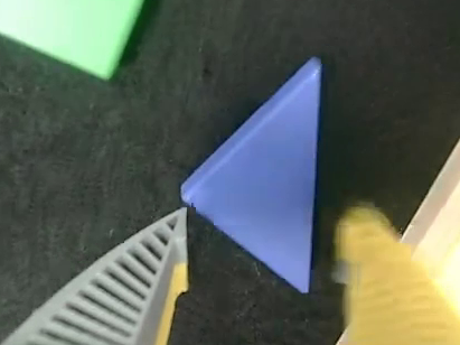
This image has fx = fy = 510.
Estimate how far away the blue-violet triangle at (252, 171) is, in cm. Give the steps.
True size ≈ 3.0 cm
Opposite edges: (196, 169), (315, 175)
Size in the image = √((315 - 196)² + (175 - 169)²) = 119 px
Depth = focal length · true size / size in the image = 510 · 3.0 / 119 = 12.9 cm
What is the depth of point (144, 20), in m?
0.12
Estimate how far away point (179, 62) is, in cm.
11.9
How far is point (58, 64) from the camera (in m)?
0.12
